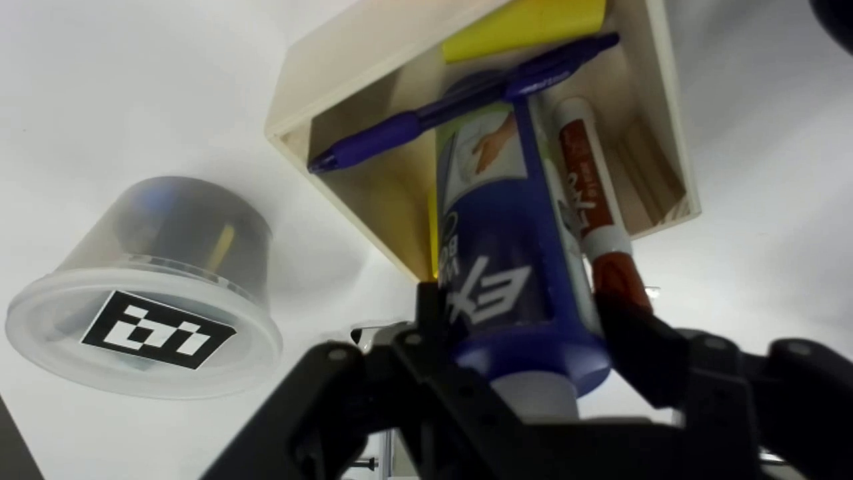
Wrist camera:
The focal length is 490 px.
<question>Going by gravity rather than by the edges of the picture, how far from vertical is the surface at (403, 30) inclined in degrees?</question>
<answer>1 deg</answer>
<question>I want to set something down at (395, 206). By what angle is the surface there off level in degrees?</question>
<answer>85 deg</answer>
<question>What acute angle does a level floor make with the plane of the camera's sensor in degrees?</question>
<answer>47 deg</answer>
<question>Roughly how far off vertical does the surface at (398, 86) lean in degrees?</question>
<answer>84 deg</answer>
